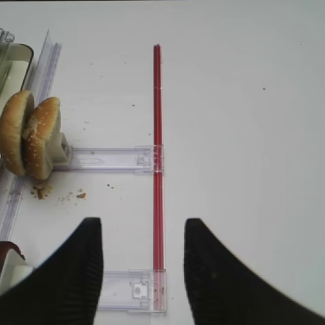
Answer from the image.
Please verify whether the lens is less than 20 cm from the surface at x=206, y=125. No.
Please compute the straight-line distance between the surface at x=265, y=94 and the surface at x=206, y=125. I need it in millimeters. 106
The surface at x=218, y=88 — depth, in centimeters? 48.6
